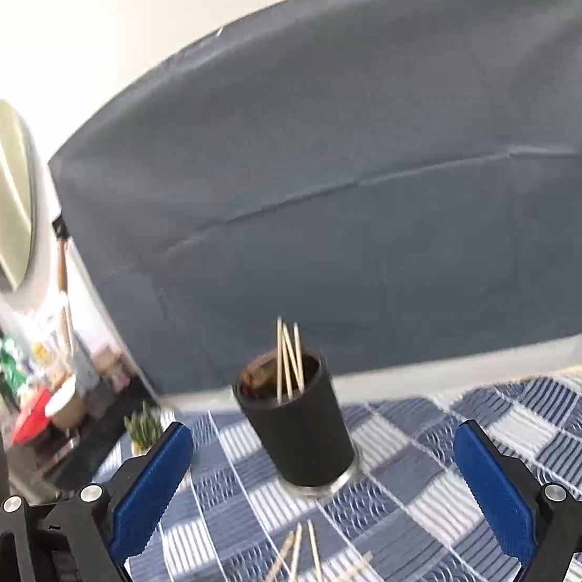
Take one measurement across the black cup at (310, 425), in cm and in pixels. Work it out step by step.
True size: about 9.5 cm
Endpoints: (263, 446), (340, 412)
Size in pixels = sqrt((340 - 263)^2 + (446 - 412)^2) = 84 px
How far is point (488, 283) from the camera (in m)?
0.428
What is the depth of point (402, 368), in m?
0.538
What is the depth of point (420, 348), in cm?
51.0
